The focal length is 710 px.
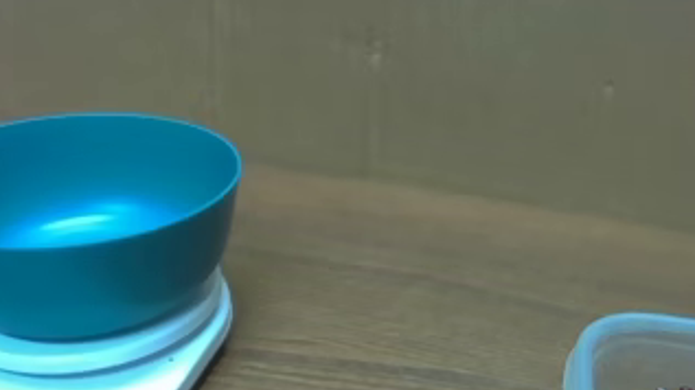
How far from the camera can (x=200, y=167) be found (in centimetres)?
42.8

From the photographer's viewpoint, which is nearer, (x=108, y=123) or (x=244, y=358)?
(x=244, y=358)

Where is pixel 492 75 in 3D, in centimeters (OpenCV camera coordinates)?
(11.9, -9.7, 58.0)

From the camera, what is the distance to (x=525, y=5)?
552 mm

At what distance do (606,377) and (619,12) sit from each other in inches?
12.71

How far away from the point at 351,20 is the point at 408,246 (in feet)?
0.65

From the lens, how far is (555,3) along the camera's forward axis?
545 millimetres

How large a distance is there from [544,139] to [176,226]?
0.36 meters

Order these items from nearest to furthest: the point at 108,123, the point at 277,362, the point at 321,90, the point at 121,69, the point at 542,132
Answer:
the point at 277,362
the point at 108,123
the point at 542,132
the point at 321,90
the point at 121,69

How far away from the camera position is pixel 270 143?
66.2 centimetres

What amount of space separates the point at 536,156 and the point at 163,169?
1.014 feet

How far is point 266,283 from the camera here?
0.48 meters

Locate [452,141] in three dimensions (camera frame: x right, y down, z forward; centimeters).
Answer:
(9.1, -4.5, 61.0)

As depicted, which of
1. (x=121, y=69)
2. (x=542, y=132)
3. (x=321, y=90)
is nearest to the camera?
(x=542, y=132)

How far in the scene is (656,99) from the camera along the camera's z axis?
54.7 centimetres

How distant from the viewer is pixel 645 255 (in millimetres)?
536

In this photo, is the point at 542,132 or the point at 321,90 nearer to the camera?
the point at 542,132

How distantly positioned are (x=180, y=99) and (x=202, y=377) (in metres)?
0.35

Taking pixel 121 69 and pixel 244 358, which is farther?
pixel 121 69

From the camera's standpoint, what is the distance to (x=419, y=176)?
630 mm

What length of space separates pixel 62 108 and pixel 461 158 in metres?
0.39

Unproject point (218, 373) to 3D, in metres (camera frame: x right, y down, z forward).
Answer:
(-0.070, 0.098, 0.389)

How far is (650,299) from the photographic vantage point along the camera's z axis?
1.567ft
